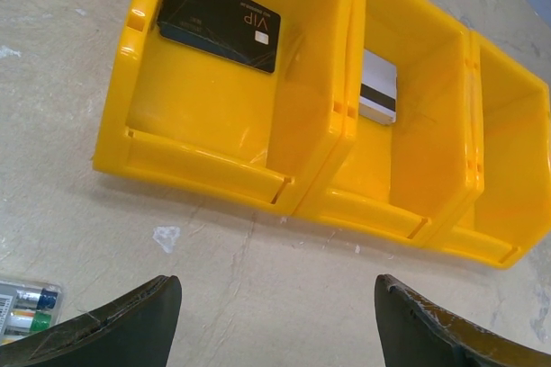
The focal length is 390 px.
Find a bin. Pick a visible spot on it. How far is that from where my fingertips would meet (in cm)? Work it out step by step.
Where the fingertips would meet: at (275, 285), depth ≈ 14.8 cm
Bin: at (221, 129), depth ≈ 26.8 cm
Forward = object depth - fingertip depth = 26.8 - 14.8 = 12.0 cm
Right of the fingertips ≈ -4.3 cm
Down from the fingertips ≈ -8.7 cm
Total distance = √(forward² + right² + down²) = √(12.0² + (-4.3)² + (-8.7)²) = 15.4 cm
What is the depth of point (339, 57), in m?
0.23
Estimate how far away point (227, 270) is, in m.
0.26
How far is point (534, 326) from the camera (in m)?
0.43
